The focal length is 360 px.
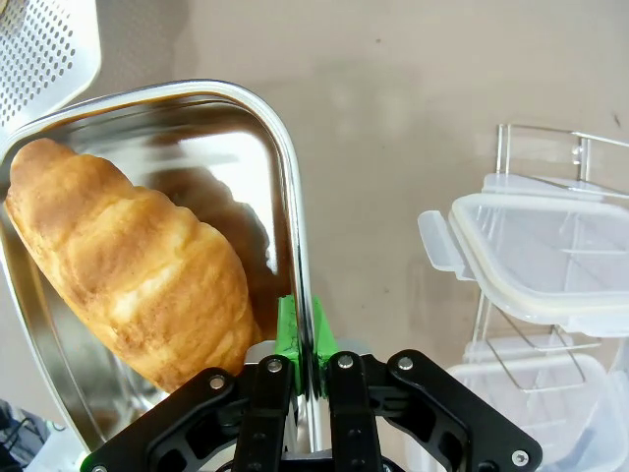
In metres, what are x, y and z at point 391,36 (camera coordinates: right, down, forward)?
(0.059, -0.166, 0.252)

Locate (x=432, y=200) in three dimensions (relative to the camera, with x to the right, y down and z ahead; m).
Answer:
(0.093, -0.035, 0.280)

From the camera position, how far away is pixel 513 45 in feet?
0.787

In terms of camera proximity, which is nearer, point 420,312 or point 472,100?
point 472,100

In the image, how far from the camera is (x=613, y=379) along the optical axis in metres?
0.294

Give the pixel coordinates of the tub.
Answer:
(293,215)

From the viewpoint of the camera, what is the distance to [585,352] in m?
0.299

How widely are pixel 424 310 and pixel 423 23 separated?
24.6 cm

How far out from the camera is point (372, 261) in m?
0.298

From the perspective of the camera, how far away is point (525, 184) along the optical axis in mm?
270

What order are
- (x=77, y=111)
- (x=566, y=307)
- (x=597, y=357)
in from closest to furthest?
(x=77, y=111)
(x=566, y=307)
(x=597, y=357)

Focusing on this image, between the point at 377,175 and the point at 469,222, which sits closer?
the point at 469,222

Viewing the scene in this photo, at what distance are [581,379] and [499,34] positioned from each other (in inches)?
14.40

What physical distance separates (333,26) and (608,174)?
0.939 ft

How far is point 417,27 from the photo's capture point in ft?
0.811

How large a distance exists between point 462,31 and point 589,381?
1.281 feet

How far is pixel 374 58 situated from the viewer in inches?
10.15

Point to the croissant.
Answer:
(127, 266)

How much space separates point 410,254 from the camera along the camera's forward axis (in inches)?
11.53
